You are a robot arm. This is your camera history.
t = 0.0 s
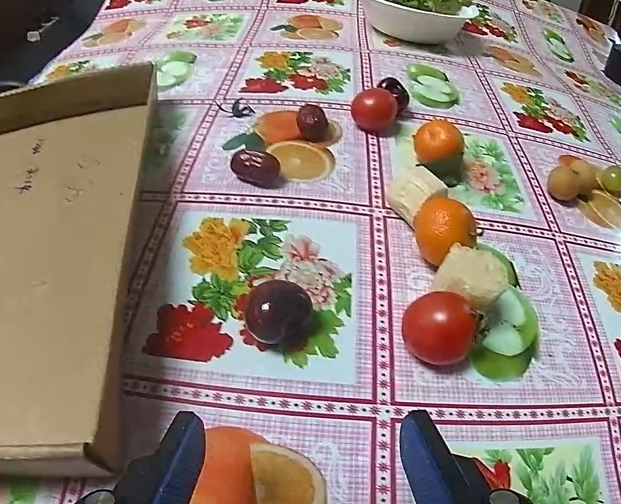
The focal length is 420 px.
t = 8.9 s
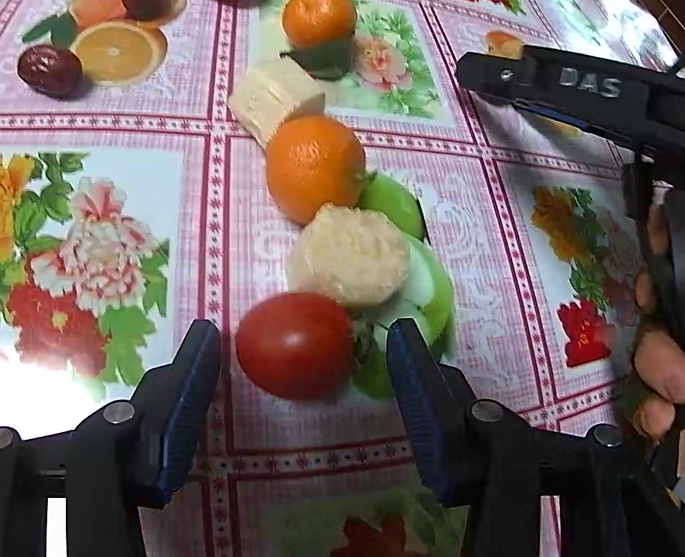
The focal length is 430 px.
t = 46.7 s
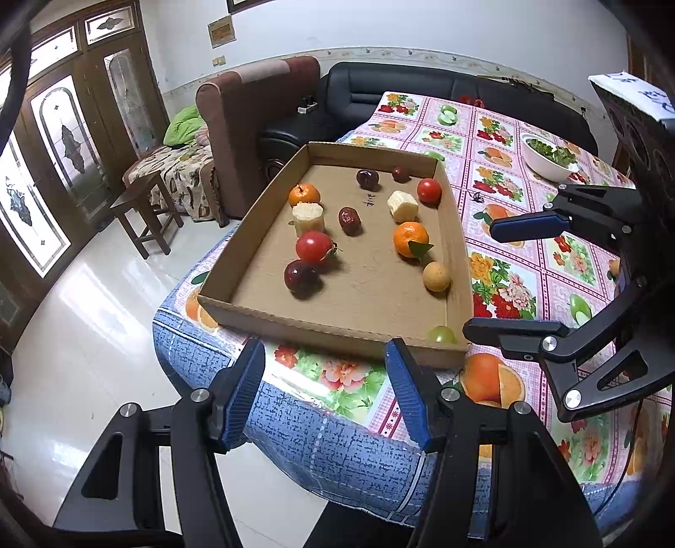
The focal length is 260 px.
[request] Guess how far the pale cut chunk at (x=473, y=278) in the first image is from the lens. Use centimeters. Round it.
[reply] 17 centimeters.
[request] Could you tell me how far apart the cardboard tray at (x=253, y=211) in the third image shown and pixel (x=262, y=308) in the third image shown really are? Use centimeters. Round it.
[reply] 10 centimeters.
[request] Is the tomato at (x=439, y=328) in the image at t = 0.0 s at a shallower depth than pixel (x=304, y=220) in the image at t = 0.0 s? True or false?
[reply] True.
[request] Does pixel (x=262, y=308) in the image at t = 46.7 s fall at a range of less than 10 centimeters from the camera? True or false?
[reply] False.
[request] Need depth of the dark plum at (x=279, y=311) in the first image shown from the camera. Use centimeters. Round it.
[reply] 17 centimeters.
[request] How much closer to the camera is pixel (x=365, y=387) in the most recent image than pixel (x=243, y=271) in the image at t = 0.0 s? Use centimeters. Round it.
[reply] 4 centimeters.
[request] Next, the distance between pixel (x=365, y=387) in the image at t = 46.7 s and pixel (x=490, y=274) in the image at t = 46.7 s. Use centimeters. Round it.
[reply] 18 centimeters.
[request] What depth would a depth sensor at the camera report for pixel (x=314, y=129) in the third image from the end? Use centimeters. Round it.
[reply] 28 centimeters.
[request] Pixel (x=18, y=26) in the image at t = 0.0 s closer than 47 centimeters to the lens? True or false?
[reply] False.
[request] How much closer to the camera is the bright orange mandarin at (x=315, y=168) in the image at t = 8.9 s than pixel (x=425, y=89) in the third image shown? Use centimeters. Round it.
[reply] 102 centimeters.
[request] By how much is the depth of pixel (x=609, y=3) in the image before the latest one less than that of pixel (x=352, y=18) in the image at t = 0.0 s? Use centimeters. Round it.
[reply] 13 centimeters.
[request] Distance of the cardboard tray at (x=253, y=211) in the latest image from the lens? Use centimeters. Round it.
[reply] 25 centimeters.
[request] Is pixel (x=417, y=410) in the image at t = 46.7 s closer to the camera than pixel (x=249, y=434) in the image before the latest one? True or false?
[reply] True.
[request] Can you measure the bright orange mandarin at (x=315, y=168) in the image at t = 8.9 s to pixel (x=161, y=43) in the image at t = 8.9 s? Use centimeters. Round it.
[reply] 11 centimeters.
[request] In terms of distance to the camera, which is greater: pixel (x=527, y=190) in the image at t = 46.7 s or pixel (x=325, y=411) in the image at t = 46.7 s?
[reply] Pixel (x=527, y=190) in the image at t = 46.7 s.
